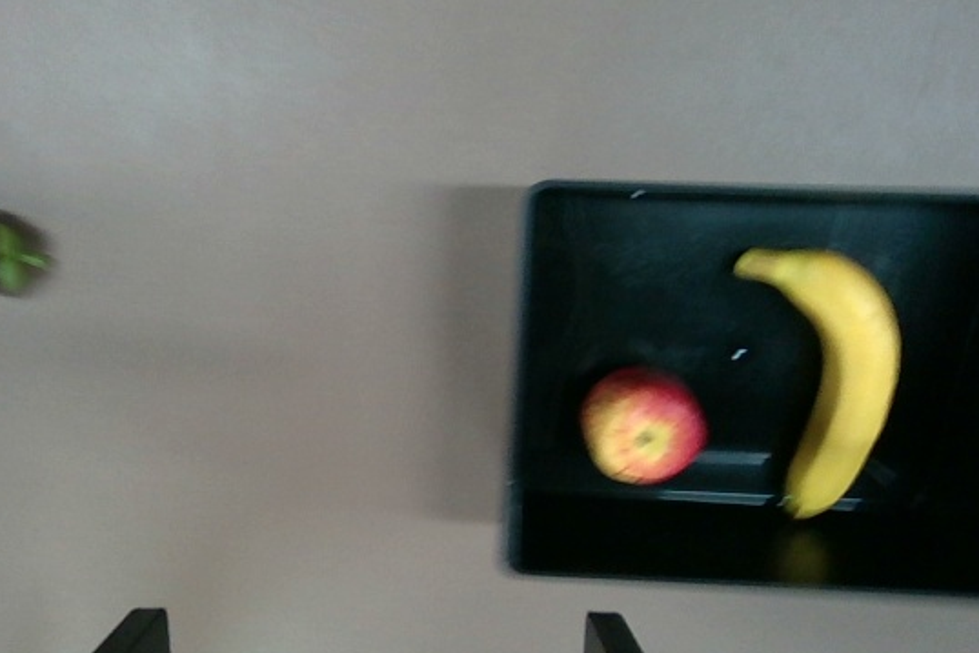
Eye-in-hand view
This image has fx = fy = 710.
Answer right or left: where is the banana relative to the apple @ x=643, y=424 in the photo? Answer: Right.
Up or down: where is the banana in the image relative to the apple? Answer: Up.
